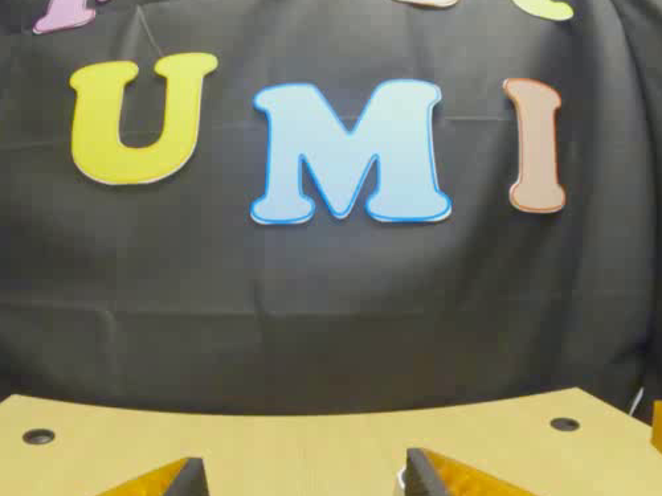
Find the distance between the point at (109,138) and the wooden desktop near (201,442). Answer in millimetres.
560 millimetres
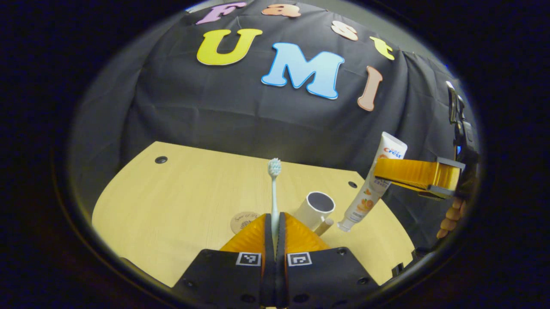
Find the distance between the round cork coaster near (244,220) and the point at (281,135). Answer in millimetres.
487 millimetres
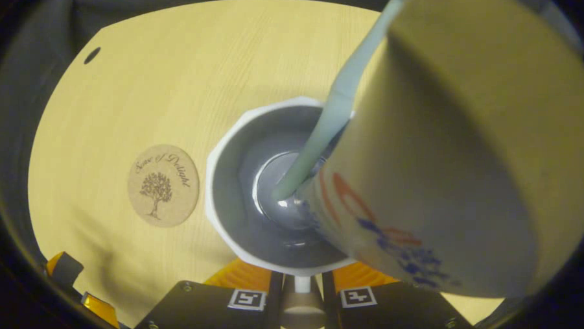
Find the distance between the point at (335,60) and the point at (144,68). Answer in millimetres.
279 millimetres
